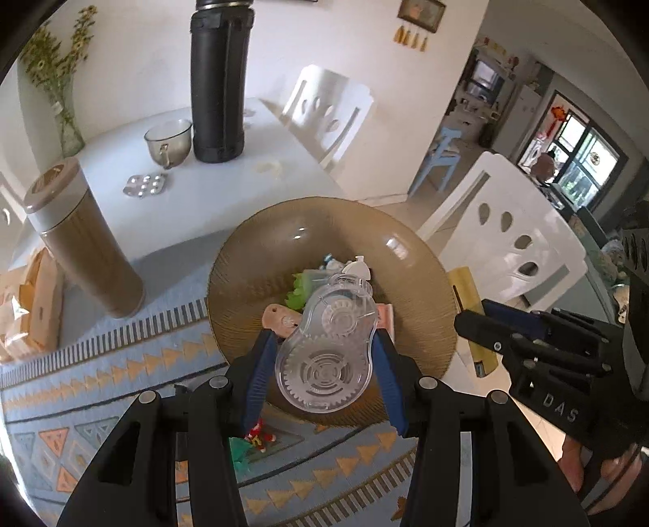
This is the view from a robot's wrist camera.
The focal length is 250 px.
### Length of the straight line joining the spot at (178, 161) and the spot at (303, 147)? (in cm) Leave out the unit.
28.4

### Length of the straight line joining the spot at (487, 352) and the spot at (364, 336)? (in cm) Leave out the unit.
9.4

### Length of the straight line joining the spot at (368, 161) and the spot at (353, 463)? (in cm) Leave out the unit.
136.8

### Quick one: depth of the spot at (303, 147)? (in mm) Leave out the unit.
534

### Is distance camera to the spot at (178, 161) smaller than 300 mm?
no

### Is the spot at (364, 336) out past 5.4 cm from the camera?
yes

